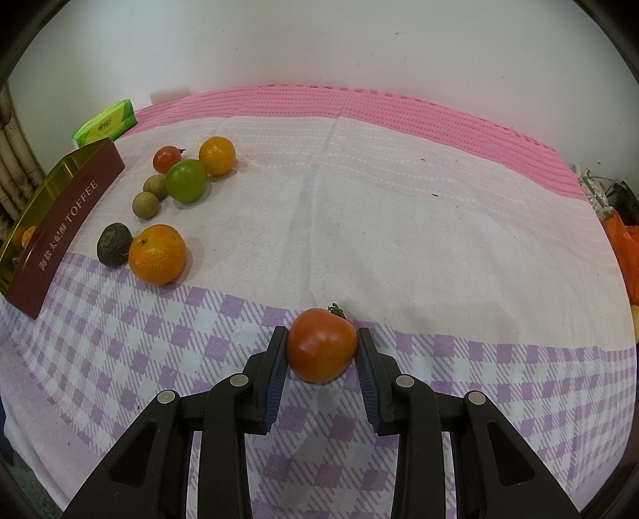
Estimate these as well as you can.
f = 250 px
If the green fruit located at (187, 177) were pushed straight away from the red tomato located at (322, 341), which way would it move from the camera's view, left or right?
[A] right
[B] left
B
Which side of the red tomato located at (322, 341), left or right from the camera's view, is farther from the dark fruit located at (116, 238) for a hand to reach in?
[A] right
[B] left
A
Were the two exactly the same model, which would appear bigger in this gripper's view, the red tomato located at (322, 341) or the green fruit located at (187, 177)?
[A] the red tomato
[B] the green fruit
A
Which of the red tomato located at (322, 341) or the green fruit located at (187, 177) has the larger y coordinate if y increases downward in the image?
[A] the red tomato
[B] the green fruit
A
